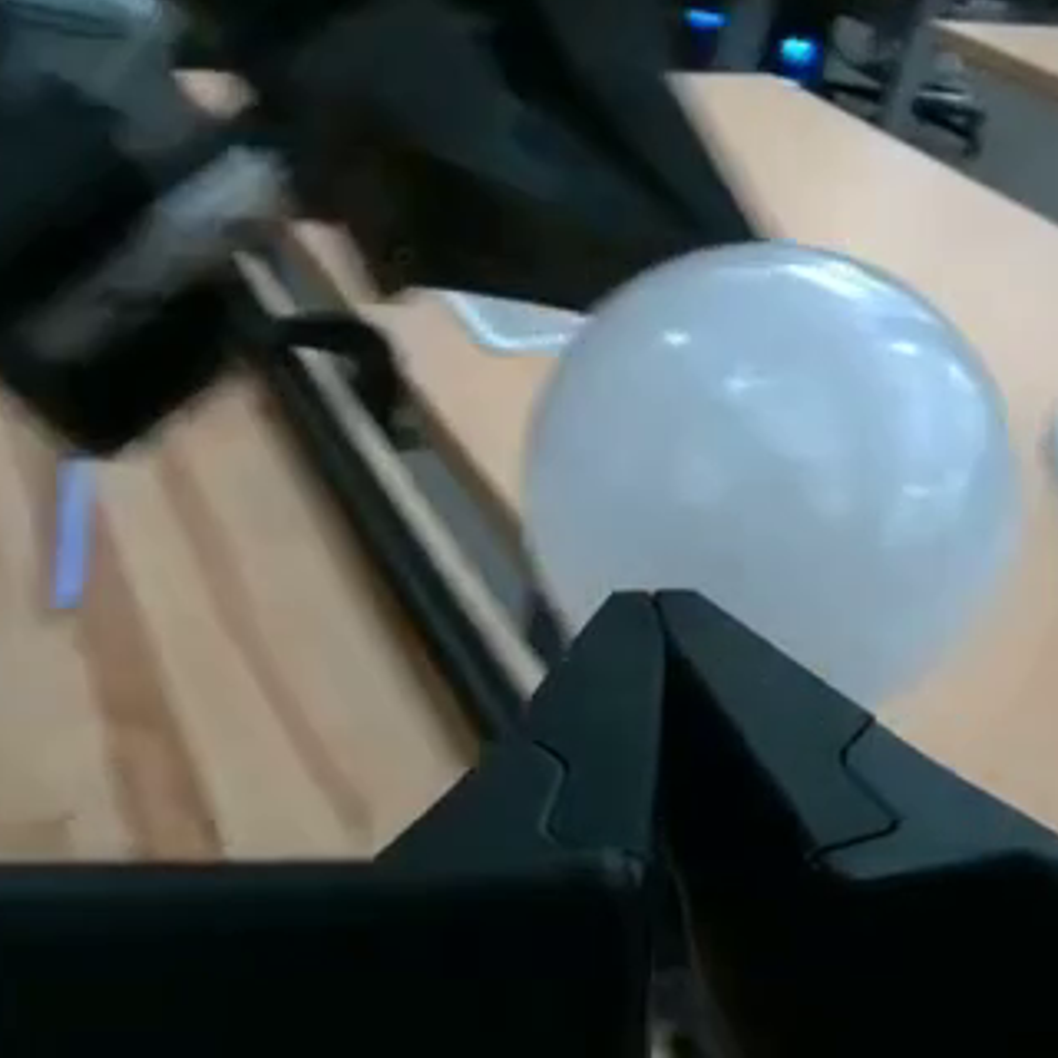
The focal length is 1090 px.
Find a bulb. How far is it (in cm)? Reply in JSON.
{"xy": [772, 474], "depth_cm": 12.8}
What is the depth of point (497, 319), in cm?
70.4
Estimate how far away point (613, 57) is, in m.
0.175
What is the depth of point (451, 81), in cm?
16.9
